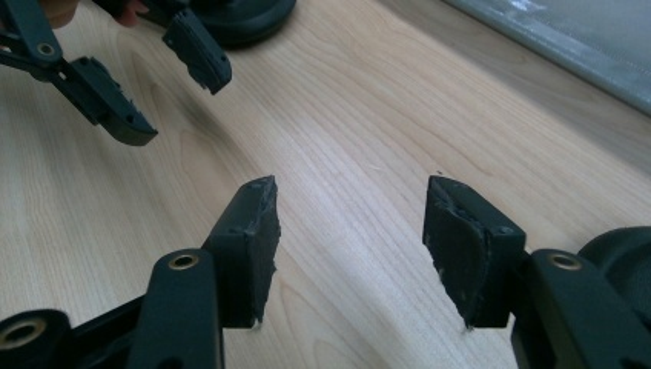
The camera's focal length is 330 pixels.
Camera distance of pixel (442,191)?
9.2 cm
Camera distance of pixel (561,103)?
21.1 cm
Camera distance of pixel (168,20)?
17.5 cm
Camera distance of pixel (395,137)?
20.6 cm
